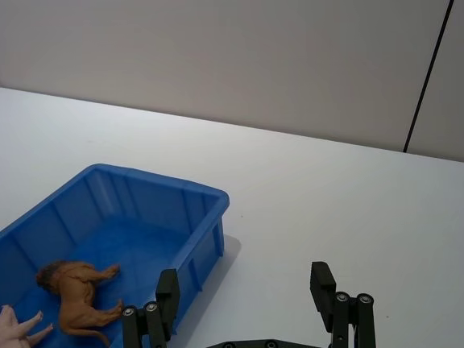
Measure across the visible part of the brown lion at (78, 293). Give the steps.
True size ≈ 6.6 cm
Opposite edges: (75, 335), (82, 262)
Size in pixels = √((82 − 75)² + (335 − 262)²) = 73 px
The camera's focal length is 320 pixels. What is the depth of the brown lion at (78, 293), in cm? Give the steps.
Distance = focal length × true size ÷ size in pixels = 320 × 6.6 ÷ 73 = 28.9 cm
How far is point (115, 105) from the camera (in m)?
0.68
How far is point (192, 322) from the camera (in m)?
0.28
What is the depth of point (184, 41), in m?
0.52
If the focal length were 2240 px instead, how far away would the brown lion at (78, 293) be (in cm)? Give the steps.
Distance = focal length × true size ÷ size in pixels = 2240 × 6.6 ÷ 73 = 202.5 cm
